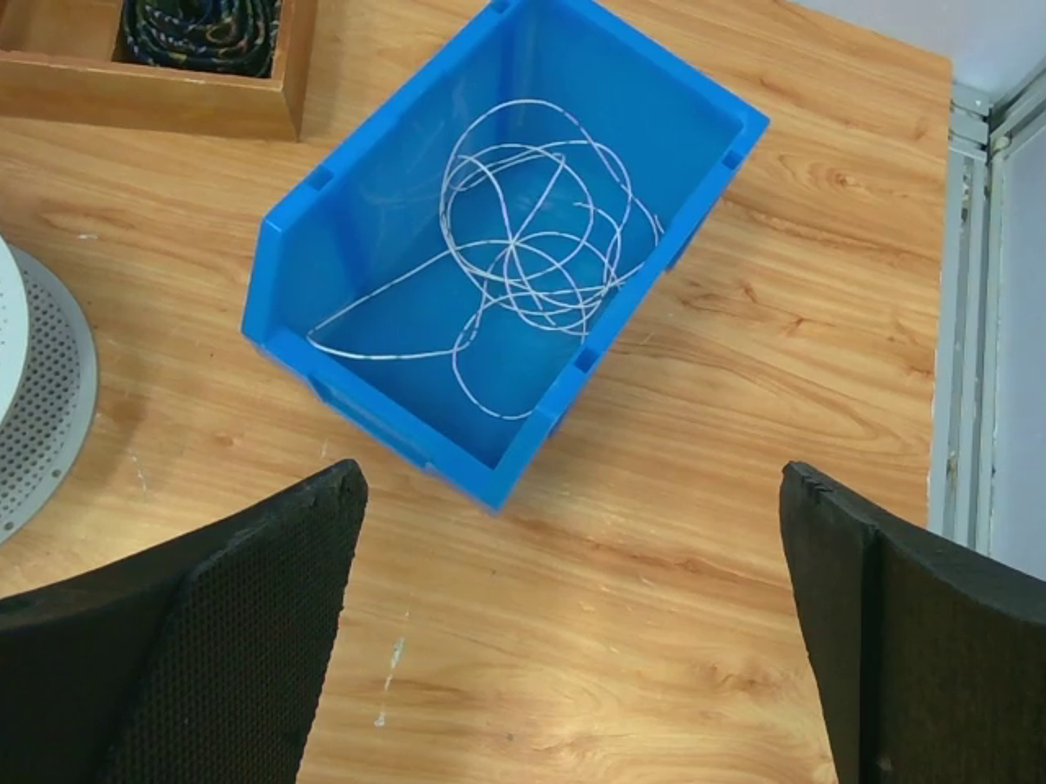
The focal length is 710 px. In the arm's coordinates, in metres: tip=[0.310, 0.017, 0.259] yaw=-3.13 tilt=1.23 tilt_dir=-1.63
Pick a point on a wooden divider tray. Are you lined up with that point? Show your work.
Wooden divider tray: at (23, 57)
Spot straight below the gripper: (495, 579)
Offset right in the image: about -0.264 m
Offset up in the image: about 0.254 m
Image right, in the arm's axes = (cos(yaw), sin(yaw)) = (cos(-3.13), sin(-3.13)) = (-1.000, -0.012)
Image up, in the arm's axes = (-sin(yaw), cos(yaw)) = (0.012, -1.000)
Move = offset right * image right + offset up * image up = -0.264 * (-1.000, -0.012) + 0.254 * (0.012, -1.000) = (0.267, -0.251) m
Goal = tip + move = (0.310, 0.017) + (0.267, -0.251) = (0.577, -0.234) m
Distance to move = sqrt(0.267^2 + (-0.251)^2) = 0.366 m
Lined up (within 0.02 m)? 0.366 >= 0.02, so no
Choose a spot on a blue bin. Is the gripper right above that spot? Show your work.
Blue bin: at (548, 49)
Spot straight below the gripper: (495, 579)
Offset right in the image: about 0.009 m
Offset up in the image: about 0.299 m
Image right, in the arm's axes = (cos(yaw), sin(yaw)) = (cos(-3.13), sin(-3.13)) = (-1.000, -0.012)
Image up, in the arm's axes = (-sin(yaw), cos(yaw)) = (0.012, -1.000)
Move = offset right * image right + offset up * image up = 0.009 * (-1.000, -0.012) + 0.299 * (0.012, -1.000) = (-0.005, -0.299) m
Goal = tip + move = (0.310, 0.017) + (-0.005, -0.299) = (0.305, -0.282) m
Distance to move = sqrt((-0.005)^2 + (-0.299)^2) = 0.299 m
Lined up (within 0.02 m)? 0.299 >= 0.02, so no
